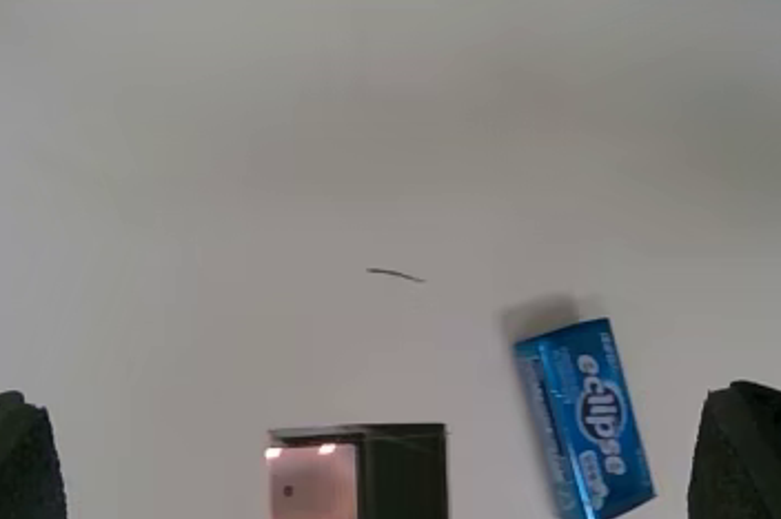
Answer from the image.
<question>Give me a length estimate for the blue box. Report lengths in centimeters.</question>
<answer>7.9</answer>
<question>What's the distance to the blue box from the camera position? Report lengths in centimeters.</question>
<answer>34.4</answer>
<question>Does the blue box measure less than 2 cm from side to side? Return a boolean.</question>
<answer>false</answer>
